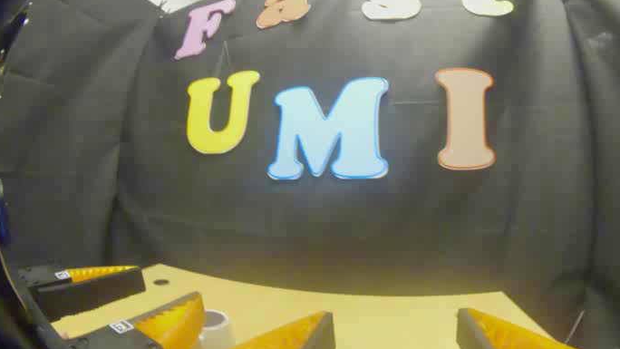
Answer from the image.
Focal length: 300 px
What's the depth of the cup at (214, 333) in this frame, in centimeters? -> Approx. 35 cm
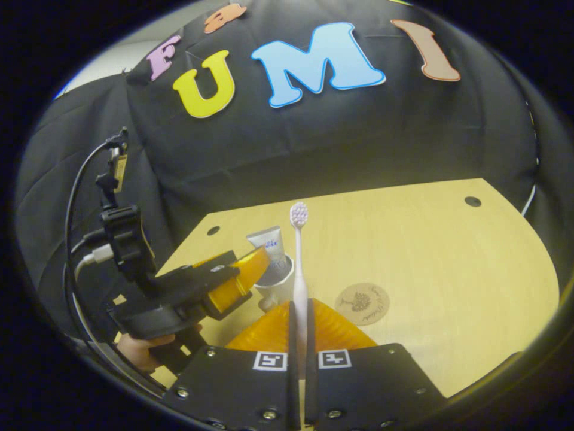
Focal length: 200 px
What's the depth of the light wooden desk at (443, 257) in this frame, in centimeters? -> Approx. 25 cm
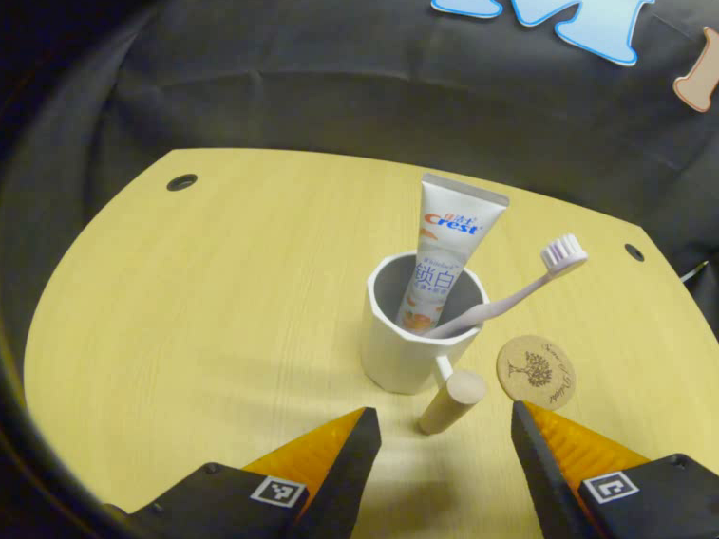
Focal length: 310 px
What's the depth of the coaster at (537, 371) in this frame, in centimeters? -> Approx. 23 cm
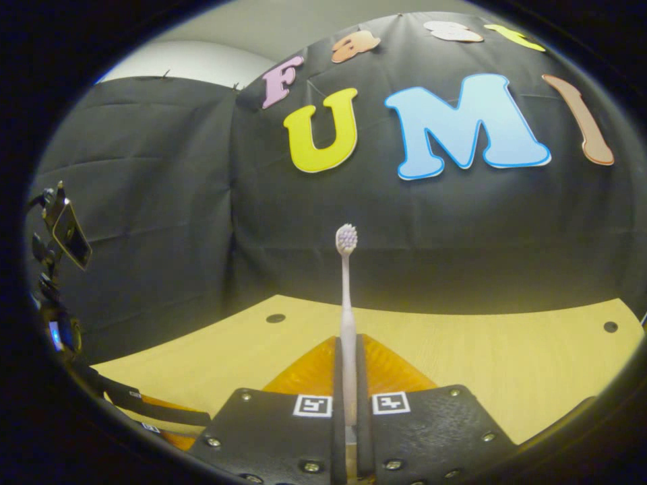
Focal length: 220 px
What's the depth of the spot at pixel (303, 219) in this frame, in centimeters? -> Approx. 70 cm
